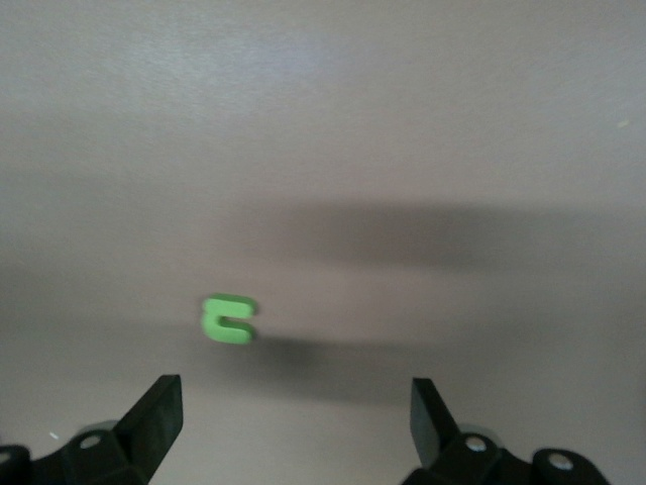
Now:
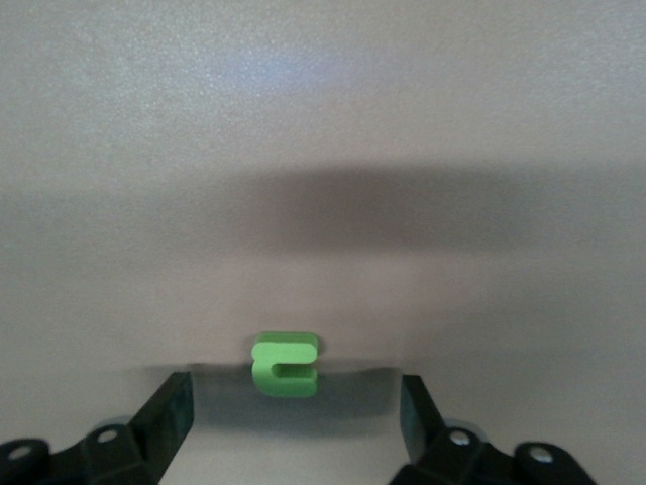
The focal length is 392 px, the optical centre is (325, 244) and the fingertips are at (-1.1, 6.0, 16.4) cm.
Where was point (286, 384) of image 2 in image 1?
[227, 332]
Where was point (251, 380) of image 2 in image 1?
[199, 325]
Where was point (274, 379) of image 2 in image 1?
[217, 327]
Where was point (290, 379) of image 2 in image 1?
[230, 329]
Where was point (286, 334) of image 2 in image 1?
[230, 296]
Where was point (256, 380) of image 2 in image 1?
[203, 326]
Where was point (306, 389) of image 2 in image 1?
[240, 337]
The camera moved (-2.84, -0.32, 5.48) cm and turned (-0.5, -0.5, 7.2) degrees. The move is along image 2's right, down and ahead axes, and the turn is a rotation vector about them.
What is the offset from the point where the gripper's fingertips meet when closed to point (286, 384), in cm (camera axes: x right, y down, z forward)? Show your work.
Same point in image 1: (227, 332)
Lens distortion: small
Without the rotation = (227, 332) rotated by (0.5, 0.5, -7.2) degrees = (242, 340)
Parallax in x = 242 - 286 = -44 px
Pixels from centre = 242 - 325 = -83 px
Depth = (focal length * move right - pixels from centre * move ahead) / parallax = (392 * (-2.84) - (-83) * 5.48) / (-44) = (-1113.28 - (-454.84)) / (-44) = -658.44 / (-44) = 15.0 cm
Right of the camera = (x - centre x) * depth / focal length = (286 - 325) * 15.0 / 392 = -1.5 cm
Down from the camera = (y - centre y) * depth / focal length = (384 - 244) * 15.0 / 392 = 5.4 cm
Offset = (right, down, depth) - fingertips = (-1.5, 5.4, 15.0) - (-1.1, 6.0, 16.4) = (-0.4, -0.6, -1.4) cm
If I closed now, would that point be between the fingertips? yes
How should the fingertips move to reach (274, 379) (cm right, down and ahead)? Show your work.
Same point in image 1: (217, 327)
Lens distortion: small
Without the rotation = (217, 327) rotated by (0.5, 0.5, -7.2) degrees = (232, 336)
Parallax in y = 336 - 379 = -43 px
Pixels from centre = 336 - 244 = 92 px
Depth = (focal length * move down - pixels from centre * move ahead) / parallax = (392 * (-0.32) - 92 * 5.48) / (-43) = (-125.44 - 504.16) / (-43) = -629.6 / (-43) = 14.6 cm
Right of the camera = (x - centre x) * depth / focal length = (274 - 325) * 14.6 / 392 = -1.9 cm
Down from the camera = (y - centre y) * depth / focal length = (379 - 244) * 14.6 / 392 = 5.0 cm
Offset = (right, down, depth) - fingertips = (-1.9, 5.0, 14.6) - (-1.1, 6.0, 16.4) = (-0.8, -1.0, -1.8) cm
If I closed now, would that point be between the fingertips? maybe
